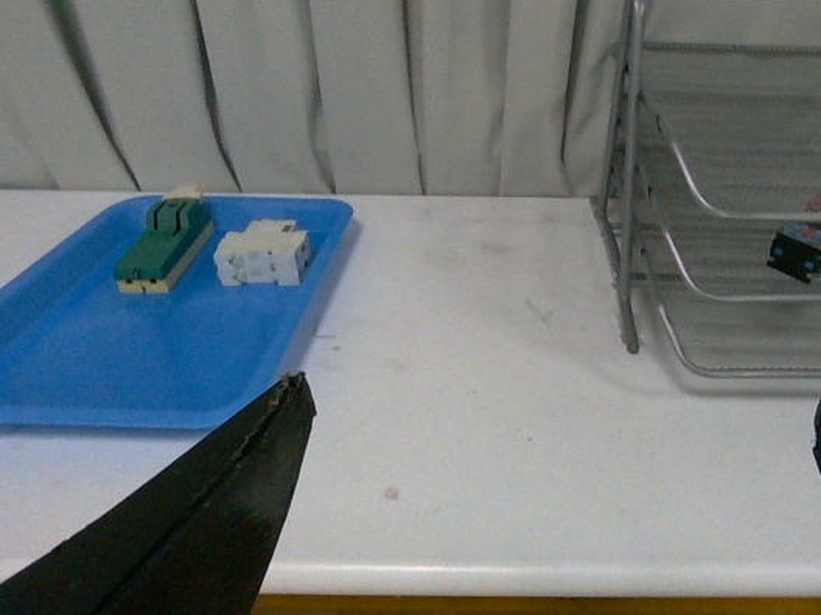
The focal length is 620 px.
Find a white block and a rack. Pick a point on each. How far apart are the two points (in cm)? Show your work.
White block: pixel (260, 257), depth ≈ 56.6 cm
Rack: pixel (630, 182), depth ≈ 51.3 cm
Gap across the image ≈ 33.2 cm
Depth gap = 56.6 - 51.3 = 5.3 cm
Straight-line distance = √(gap across the image² + depth gap²) = √(33.2² + 5.3²) = 33.6 cm
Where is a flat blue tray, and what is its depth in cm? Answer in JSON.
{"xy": [94, 351], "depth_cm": 50.3}
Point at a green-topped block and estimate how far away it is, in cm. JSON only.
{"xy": [162, 247], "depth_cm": 58.2}
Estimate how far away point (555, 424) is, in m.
0.444
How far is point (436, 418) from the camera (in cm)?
44.7
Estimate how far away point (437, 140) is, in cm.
70.5
